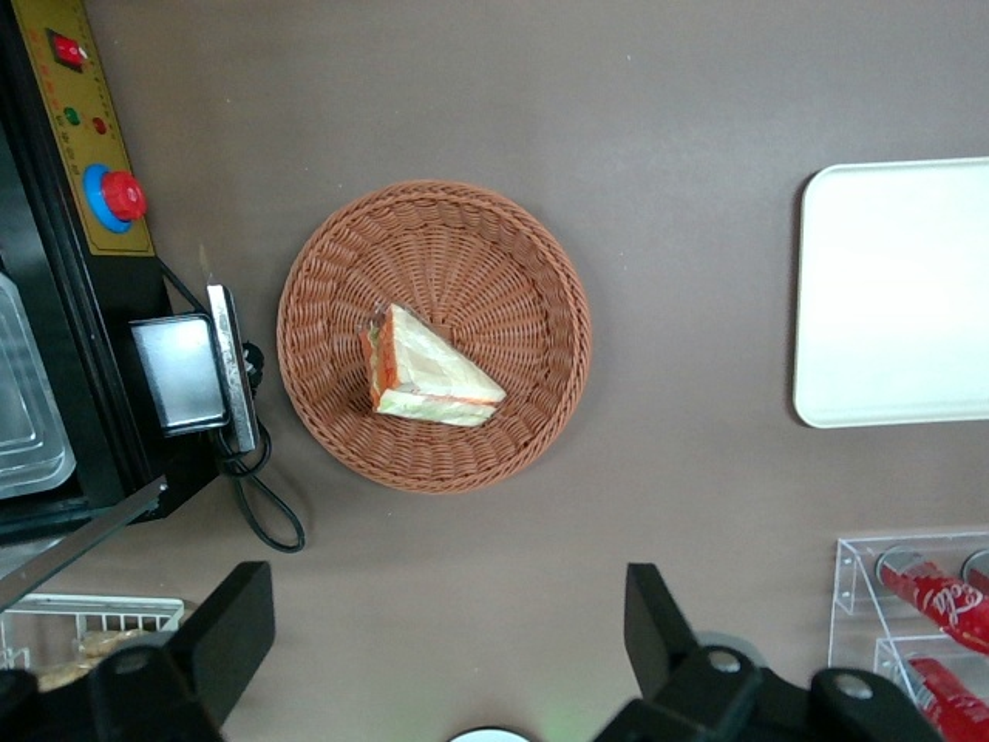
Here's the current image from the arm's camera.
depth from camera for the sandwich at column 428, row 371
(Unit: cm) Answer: 51.7 cm.
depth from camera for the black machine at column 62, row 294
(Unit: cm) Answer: 46.2 cm.
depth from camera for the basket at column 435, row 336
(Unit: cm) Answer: 55.7 cm.
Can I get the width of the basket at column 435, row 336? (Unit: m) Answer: 0.288 m.
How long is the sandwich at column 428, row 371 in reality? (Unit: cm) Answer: 13.7 cm.
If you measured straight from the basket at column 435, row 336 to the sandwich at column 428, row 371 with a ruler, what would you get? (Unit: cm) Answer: 5.3 cm.
